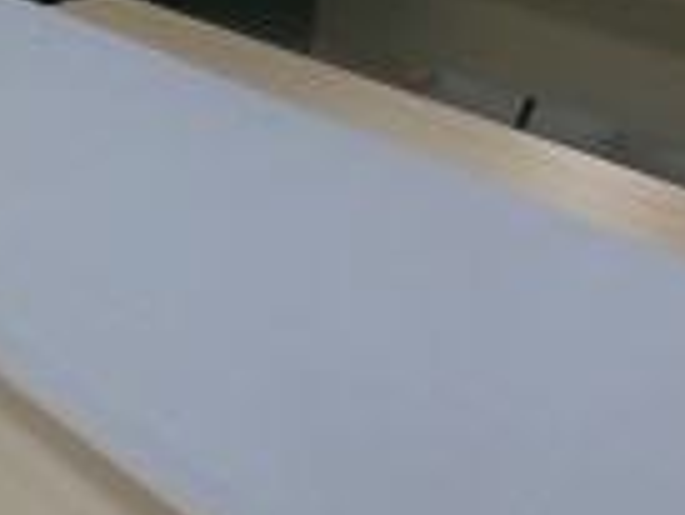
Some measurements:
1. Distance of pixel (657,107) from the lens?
156.7 centimetres
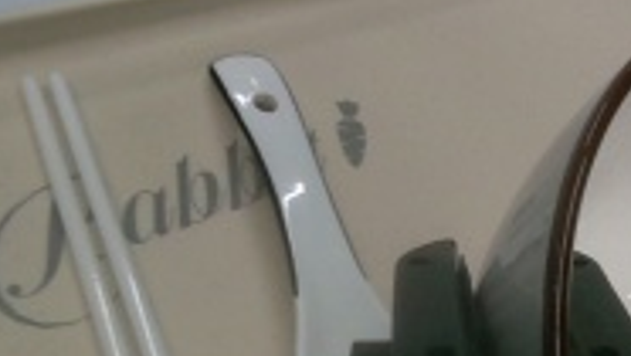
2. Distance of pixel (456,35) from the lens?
23.2 centimetres
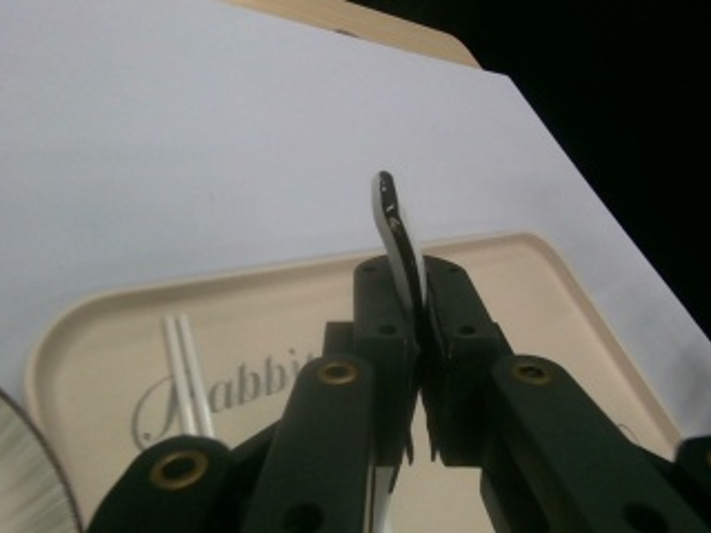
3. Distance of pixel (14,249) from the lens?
18.8 centimetres
